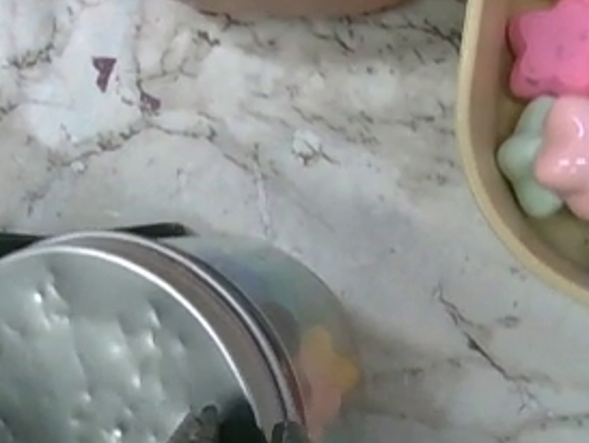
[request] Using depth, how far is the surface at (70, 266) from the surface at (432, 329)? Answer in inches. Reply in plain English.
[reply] Roughly 3.5 inches in a straight line.
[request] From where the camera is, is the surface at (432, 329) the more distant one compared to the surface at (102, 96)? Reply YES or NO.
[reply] NO
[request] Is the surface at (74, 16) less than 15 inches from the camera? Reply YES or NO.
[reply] YES
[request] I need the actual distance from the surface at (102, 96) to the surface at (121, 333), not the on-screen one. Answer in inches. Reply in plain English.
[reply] That's roughly 3.8 inches.
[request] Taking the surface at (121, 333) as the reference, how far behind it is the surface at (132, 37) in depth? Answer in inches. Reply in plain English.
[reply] Estimated 2.9 inches.
